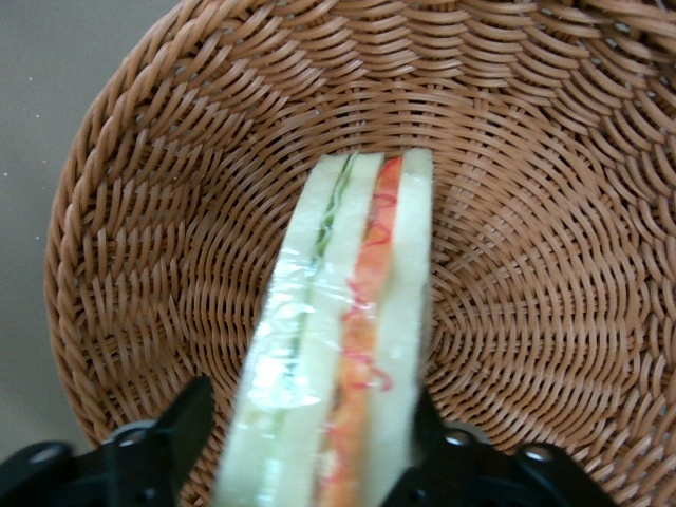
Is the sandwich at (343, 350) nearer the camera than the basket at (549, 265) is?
yes

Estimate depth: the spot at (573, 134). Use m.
about 0.163 meters

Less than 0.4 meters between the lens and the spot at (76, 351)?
yes

